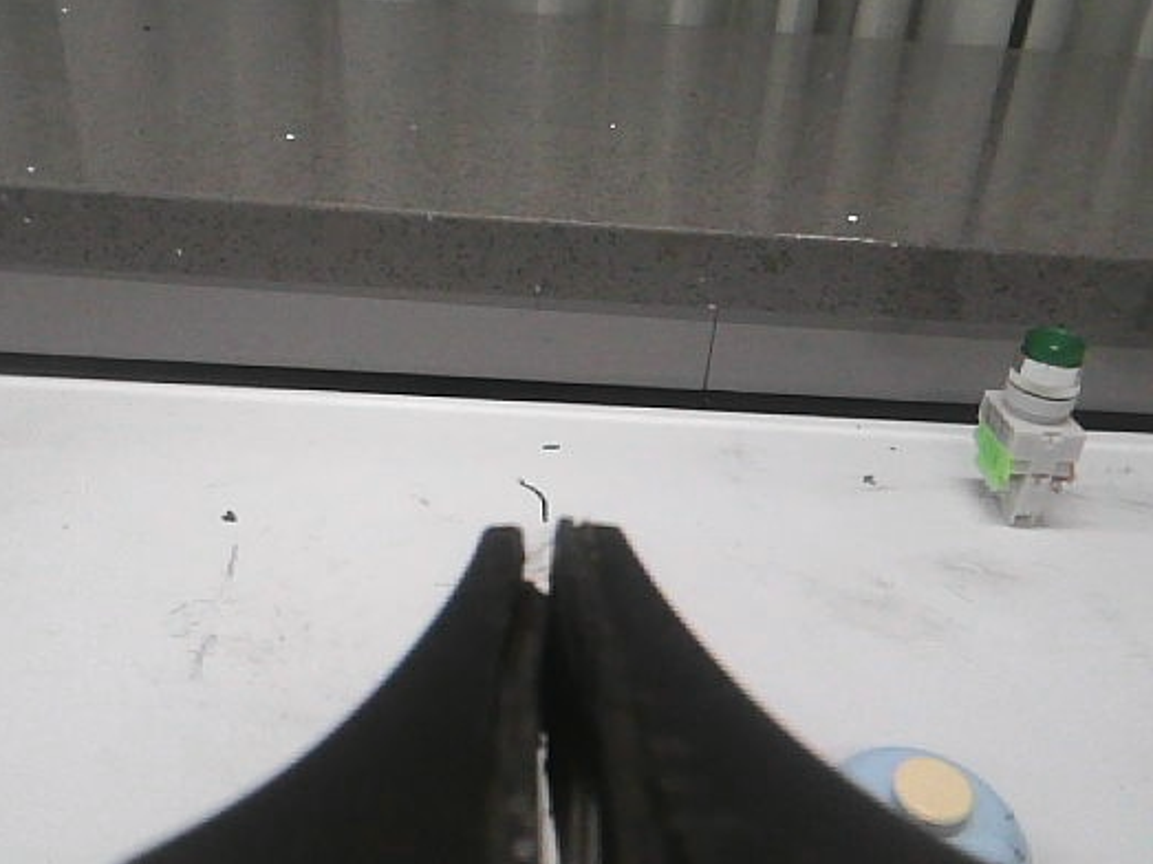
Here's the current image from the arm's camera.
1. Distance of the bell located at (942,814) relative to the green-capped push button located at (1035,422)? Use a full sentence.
As the crow flies, the green-capped push button located at (1035,422) to the bell located at (942,814) is 219 mm.
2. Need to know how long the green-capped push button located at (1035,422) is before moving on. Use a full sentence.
The maximum extent of the green-capped push button located at (1035,422) is roughly 84 mm.
